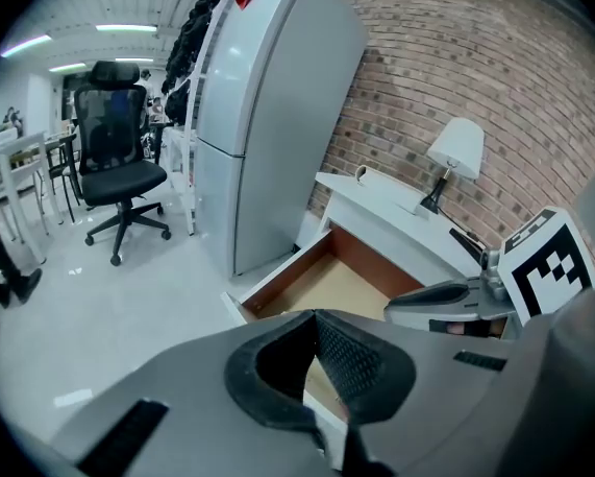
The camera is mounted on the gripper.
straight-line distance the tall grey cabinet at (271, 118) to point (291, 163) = 0.232 m
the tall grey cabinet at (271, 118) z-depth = 0.486 m
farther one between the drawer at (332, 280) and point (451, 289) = the drawer at (332, 280)
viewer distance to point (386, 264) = 0.333 m
